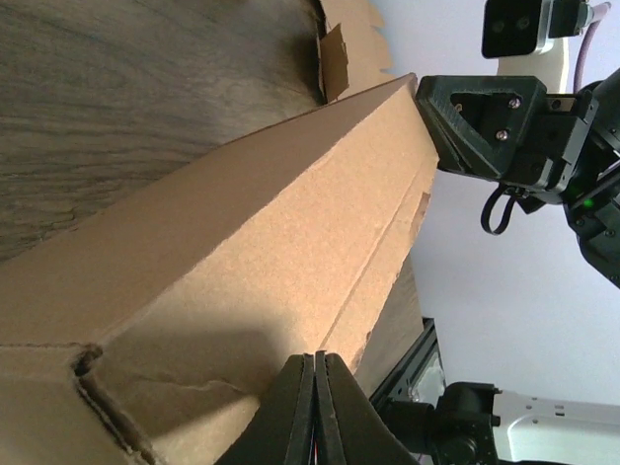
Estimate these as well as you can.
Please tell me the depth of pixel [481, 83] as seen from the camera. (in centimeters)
23.8
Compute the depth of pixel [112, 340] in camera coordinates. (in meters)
0.061
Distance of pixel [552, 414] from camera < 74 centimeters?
Yes
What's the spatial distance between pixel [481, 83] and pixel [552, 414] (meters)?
0.372
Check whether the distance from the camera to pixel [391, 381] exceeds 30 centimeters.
Yes
